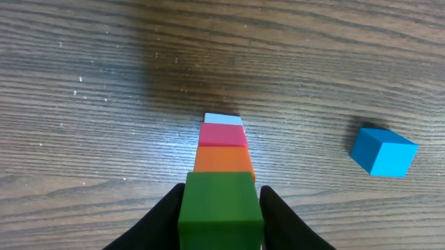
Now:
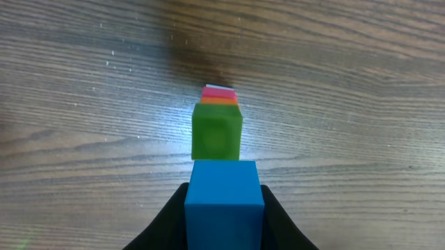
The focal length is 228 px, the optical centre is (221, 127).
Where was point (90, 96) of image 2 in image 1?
[58, 134]
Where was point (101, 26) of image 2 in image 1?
[60, 45]
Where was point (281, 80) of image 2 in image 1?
[302, 102]
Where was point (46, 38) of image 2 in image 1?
out of view
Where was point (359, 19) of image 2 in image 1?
[410, 18]
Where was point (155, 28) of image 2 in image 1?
[133, 45]
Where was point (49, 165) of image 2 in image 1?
[17, 215]
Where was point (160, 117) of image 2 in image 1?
[149, 154]
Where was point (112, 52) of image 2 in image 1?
[80, 78]
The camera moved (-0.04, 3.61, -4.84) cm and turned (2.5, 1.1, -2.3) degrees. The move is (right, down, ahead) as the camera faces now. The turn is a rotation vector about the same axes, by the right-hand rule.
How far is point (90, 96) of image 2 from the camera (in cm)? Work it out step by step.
Match in image 1: (58, 134)
Lens distortion: small
With the camera's turn undone = (58, 134) rotated by (-2.5, -1.1, 2.3) degrees = (51, 137)
Shift in y = 137 - 96 = 41 px
Pixels from centre = 137 - 127 = 10 px
Depth = (focal length · move down - pixels from centre · move ahead) / shift = (228 · 3.61 - 10 · (-4.84)) / 41 = (823.08 - (-48.4)) / 41 = 871.48 / 41 = 21.3 cm
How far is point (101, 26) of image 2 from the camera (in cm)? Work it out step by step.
Match in image 1: (60, 45)
Lens distortion: small
With the camera's turn undone = (60, 45) rotated by (-2.5, -1.1, 2.3) degrees = (59, 49)
Shift in x = 59 - 101 = -42 px
Pixels from centre = 59 - 221 = -162 px
Depth = (focal length · move right - pixels from centre · move ahead) / shift = (228 · (-0.04) - (-162) · (-4.84)) / (-42) = (-9.12 - 784.08) / (-42) = -793.2 / (-42) = 18.9 cm
